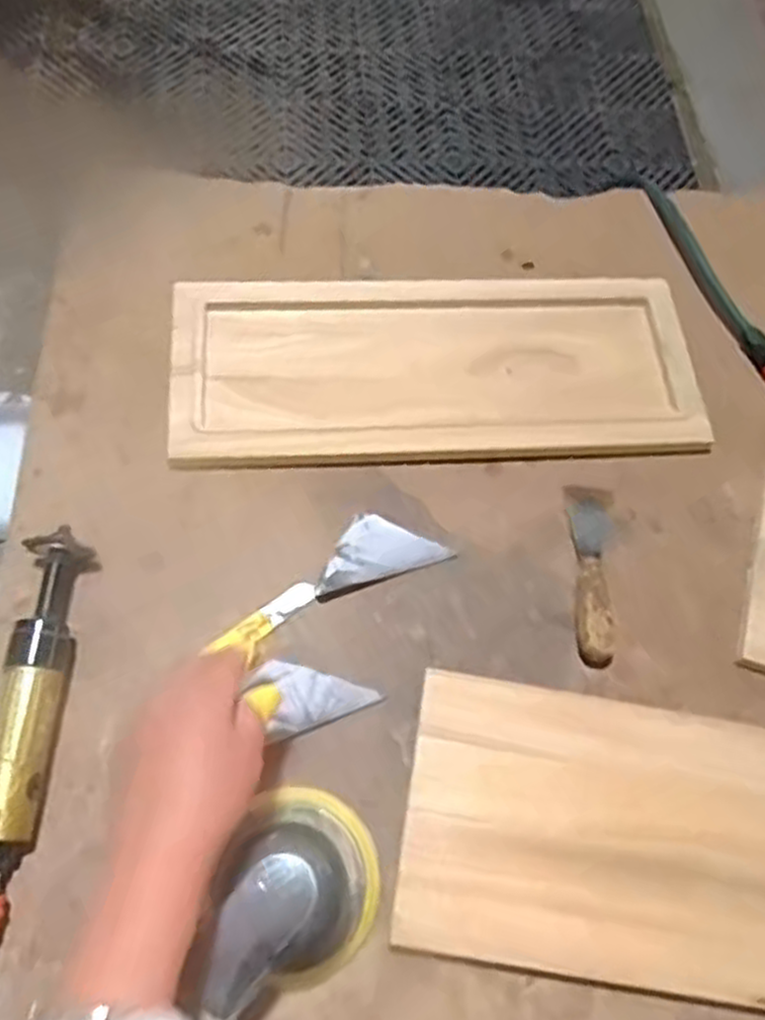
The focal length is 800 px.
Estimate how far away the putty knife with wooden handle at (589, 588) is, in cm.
63.7
